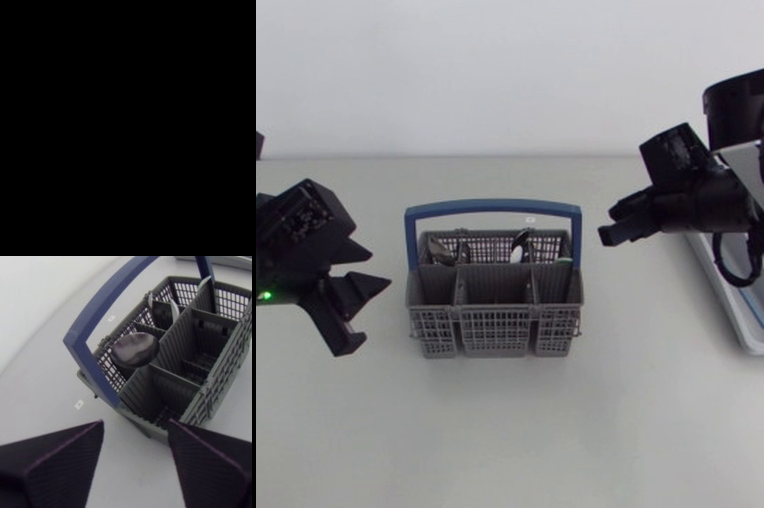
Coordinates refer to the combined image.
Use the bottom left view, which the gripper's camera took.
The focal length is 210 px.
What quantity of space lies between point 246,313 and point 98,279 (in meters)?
0.59

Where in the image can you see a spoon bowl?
(134,347)

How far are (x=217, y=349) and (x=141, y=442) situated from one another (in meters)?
0.18

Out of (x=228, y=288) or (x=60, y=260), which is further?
(x=60, y=260)

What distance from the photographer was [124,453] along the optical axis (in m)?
0.30

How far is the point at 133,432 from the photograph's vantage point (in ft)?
1.03

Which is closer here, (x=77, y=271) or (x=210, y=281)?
(x=210, y=281)

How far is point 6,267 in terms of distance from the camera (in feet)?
1.55

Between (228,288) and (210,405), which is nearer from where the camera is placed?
(210,405)

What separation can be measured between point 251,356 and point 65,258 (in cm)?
63.8

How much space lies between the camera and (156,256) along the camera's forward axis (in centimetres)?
15.6

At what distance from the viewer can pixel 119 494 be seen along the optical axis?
269 millimetres

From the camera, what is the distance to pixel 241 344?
0.755 feet

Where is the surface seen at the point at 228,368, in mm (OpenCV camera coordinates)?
(120, -16, 219)

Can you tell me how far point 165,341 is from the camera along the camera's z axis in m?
0.23

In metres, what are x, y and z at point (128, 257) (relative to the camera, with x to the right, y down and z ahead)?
(0.003, -0.481, 0.691)

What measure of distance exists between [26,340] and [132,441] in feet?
1.72

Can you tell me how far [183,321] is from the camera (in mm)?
245
